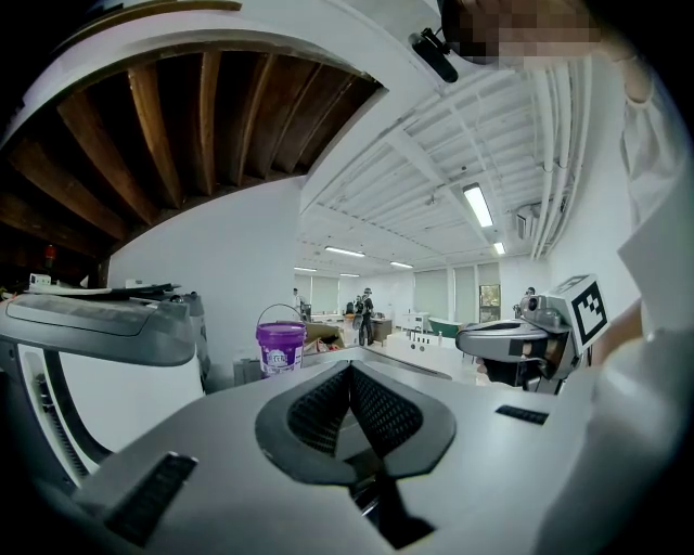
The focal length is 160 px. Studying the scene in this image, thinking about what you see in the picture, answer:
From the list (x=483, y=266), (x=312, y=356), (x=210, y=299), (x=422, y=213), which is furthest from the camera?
(x=483, y=266)

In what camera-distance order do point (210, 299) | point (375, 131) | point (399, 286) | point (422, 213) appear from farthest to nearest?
point (399, 286) → point (422, 213) → point (210, 299) → point (375, 131)

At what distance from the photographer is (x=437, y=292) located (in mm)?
5304

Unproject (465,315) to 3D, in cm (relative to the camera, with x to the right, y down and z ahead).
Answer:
(396.4, 126.9, 468.2)

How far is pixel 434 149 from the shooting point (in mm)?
1306

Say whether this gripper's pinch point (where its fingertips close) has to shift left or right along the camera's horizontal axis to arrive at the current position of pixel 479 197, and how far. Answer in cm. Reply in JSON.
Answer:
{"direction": "right", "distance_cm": 149.4}

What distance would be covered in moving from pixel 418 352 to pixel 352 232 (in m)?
2.86

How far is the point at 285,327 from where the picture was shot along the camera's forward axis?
0.49m

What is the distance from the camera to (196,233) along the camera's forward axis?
105.4 cm

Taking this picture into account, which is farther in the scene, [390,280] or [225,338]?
[390,280]

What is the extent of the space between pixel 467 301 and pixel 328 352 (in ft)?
18.73

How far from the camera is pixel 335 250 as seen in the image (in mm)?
3878

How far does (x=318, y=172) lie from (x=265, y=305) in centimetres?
141.4

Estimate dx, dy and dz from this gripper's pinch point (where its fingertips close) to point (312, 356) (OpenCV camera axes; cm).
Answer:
(-16.2, 30.5, 59.1)

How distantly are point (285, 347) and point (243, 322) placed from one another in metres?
1.15

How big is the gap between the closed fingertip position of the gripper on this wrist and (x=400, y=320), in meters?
6.19

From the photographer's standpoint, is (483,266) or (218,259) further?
(483,266)

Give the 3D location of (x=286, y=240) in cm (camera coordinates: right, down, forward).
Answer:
(-61.3, -39.0, 160.6)

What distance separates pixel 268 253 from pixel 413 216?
8.118 ft

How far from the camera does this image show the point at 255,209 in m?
1.38

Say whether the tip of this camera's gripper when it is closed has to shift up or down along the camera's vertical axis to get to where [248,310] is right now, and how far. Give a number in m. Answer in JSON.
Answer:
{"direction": "down", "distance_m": 0.242}

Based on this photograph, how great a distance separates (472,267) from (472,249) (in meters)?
1.18

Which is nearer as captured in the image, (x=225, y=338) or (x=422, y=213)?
(x=225, y=338)

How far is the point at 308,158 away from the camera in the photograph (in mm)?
1510

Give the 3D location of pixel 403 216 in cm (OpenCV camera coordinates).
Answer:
(103.1, -111.2, 275.3)

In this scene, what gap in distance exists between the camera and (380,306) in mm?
6441

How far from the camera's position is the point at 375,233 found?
132.72 inches
